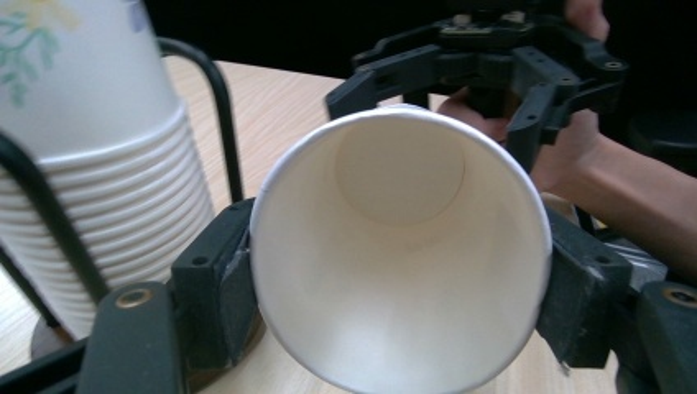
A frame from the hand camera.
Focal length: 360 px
In terms of distance from the camera, does point 651,127 exceed point 441,365? Yep.
Find the distance between point 678,271 and the camera. In mm, please. Just the number. 251
I want to know how far point 564,84 is from the camera. In mm, please. Just the number. 144
Which is farther from the spot the photo was taken from, point 635,306 or point 447,61? point 447,61
Point 441,365 and point 564,84: distance in mm? Just the number. 123
What depth would a depth sensor at the camera report for point 339,279 in mm? Just the number. 103
